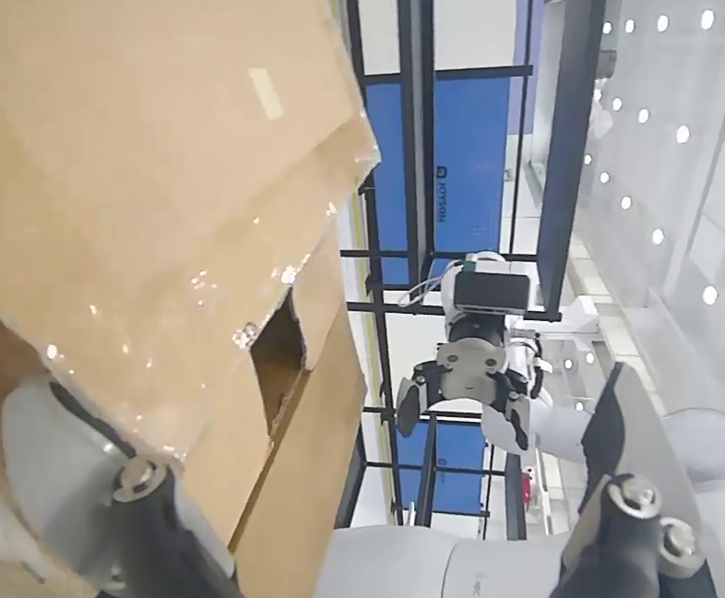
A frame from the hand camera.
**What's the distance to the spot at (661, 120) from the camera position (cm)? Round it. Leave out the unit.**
503

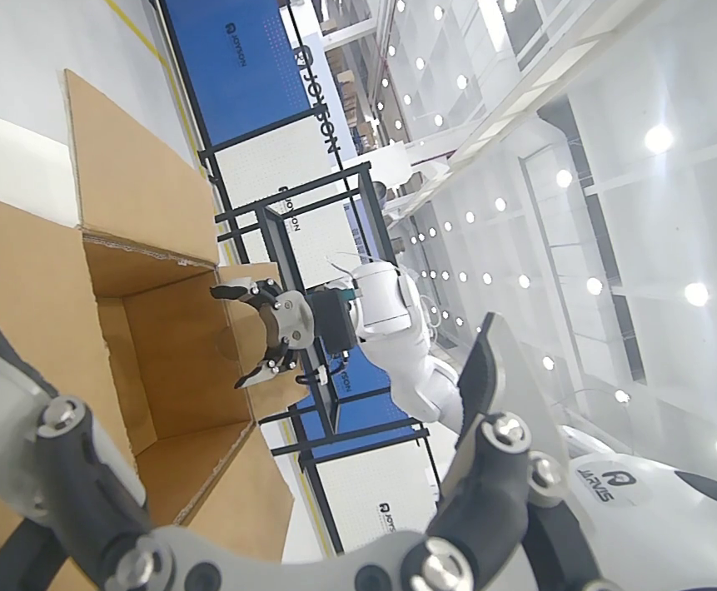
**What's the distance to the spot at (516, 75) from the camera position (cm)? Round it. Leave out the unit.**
470

